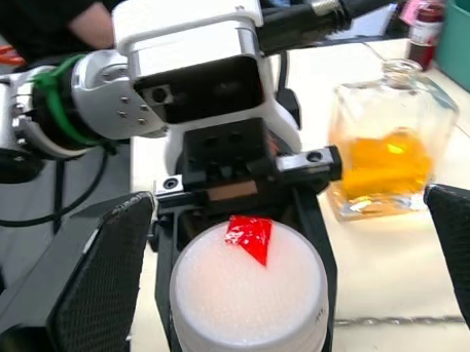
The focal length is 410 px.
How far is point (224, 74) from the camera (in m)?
0.12
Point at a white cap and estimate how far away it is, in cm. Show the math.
Pixel: (249, 320)
Edge pixels: (172, 310), (327, 307)
Size in the image = √((327 - 172)² + (310 - 307)²) = 155 px
Real size ≈ 3.4 cm
Depth = focal length · real size / size in the image = 410 · 3.4 / 155 = 9.0 cm
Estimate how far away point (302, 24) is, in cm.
14.8
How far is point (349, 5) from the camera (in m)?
0.15
